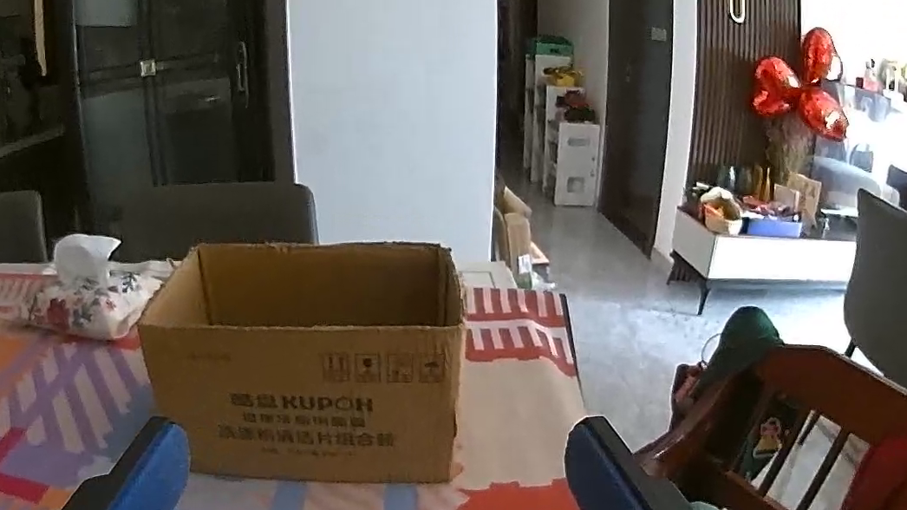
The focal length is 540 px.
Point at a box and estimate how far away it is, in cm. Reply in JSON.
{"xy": [294, 359], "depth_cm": 35.5}
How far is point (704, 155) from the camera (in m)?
2.204
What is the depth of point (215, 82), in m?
1.584
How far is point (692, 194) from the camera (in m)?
2.220
